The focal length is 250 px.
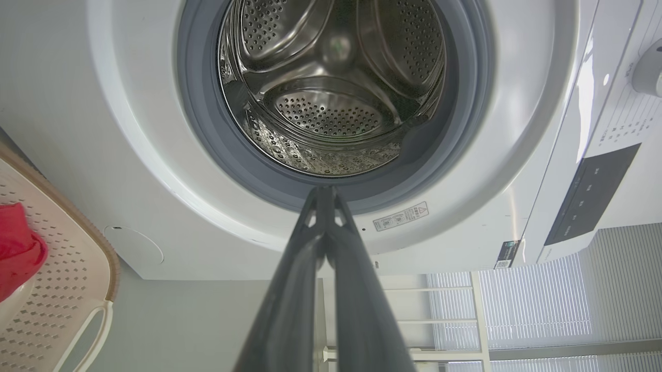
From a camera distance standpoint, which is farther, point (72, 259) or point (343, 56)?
point (343, 56)

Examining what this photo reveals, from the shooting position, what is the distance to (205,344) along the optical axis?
27.46 inches

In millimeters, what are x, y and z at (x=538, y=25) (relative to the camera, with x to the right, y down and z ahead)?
(192, -141, 225)

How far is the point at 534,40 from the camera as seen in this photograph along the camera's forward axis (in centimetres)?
23.1

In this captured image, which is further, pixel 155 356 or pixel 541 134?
pixel 155 356

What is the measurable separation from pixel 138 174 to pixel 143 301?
14.60 inches

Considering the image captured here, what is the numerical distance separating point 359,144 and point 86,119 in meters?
0.596

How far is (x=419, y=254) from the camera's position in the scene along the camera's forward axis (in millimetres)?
389

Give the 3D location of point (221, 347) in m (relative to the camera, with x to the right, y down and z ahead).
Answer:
(-0.340, 0.529, 0.763)

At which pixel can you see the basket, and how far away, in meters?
(68, 243), 0.324 meters

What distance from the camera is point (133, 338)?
0.499 m

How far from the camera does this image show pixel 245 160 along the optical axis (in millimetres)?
359

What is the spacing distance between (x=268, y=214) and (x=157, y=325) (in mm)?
448

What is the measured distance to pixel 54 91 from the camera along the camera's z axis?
278 millimetres

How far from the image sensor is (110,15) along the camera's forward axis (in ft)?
0.791

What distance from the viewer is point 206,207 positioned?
1.246 ft

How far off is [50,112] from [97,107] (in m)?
0.076

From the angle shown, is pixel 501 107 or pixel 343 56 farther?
pixel 343 56
